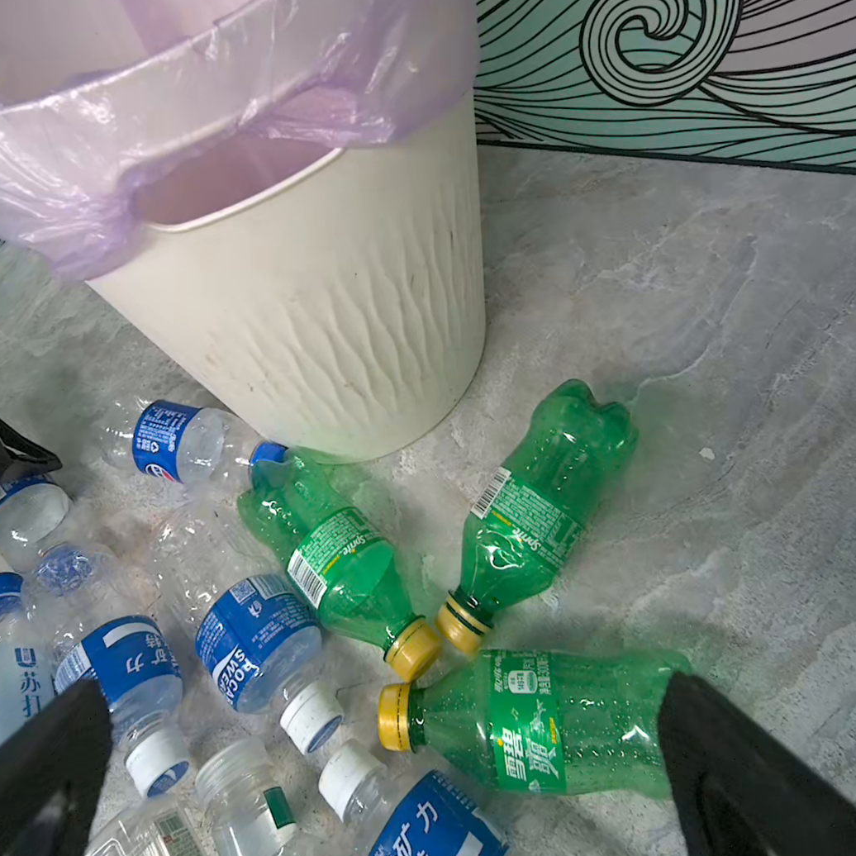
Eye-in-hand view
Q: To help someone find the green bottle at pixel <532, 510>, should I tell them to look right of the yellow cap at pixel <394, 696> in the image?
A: yes
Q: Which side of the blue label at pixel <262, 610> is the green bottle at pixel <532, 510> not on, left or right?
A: left
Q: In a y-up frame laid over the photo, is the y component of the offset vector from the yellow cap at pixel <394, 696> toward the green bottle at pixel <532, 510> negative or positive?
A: positive
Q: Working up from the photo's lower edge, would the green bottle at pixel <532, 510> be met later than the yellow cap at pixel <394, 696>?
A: yes
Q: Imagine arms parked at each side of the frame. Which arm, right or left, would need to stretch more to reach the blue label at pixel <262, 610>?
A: right
